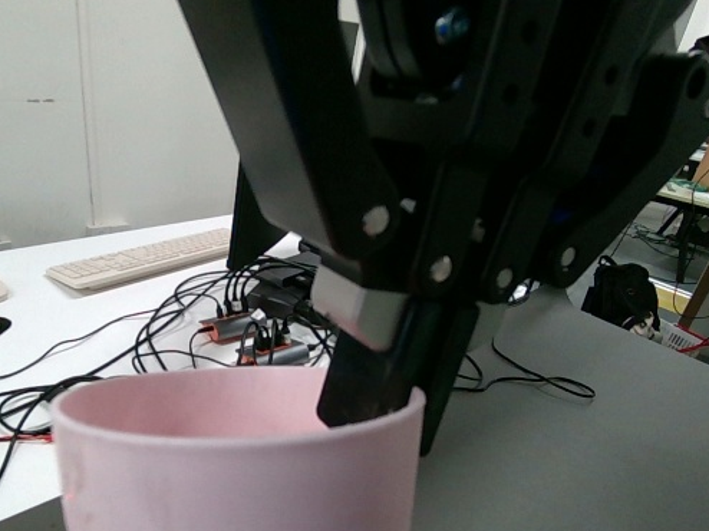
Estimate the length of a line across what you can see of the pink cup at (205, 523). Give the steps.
Real span: about 6.0 cm
Edge pixels: (66, 523), (409, 523)
Span in pixels = 409 - 66 = 343 px
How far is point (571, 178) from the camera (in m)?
0.13
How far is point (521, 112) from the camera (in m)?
0.11
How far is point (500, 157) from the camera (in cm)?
11.4
